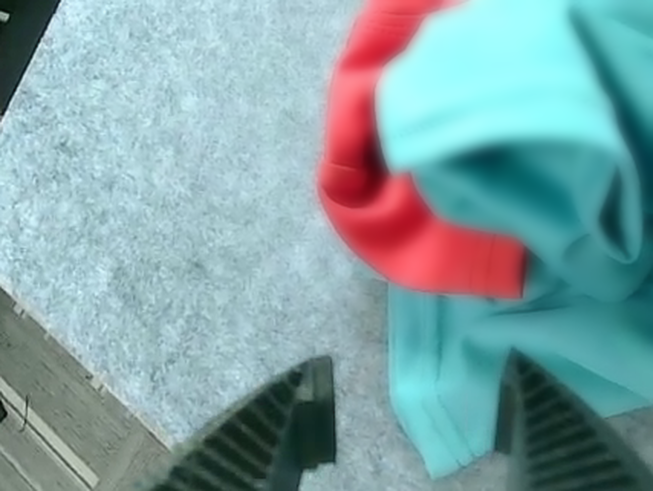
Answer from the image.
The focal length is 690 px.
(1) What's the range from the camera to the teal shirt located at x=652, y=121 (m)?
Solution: 0.161m
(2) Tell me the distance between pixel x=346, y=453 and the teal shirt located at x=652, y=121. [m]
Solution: 0.185m
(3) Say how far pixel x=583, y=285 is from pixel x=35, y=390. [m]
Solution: 1.290m
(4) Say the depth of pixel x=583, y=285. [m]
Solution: 0.209m
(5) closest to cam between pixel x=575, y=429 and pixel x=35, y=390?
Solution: Pixel x=575, y=429
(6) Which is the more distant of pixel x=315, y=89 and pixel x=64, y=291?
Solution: Pixel x=64, y=291
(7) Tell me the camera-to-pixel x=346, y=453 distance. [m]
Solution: 0.286m
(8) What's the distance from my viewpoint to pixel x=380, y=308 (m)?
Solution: 0.287m
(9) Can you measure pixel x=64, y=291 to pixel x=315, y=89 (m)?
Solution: 0.167m
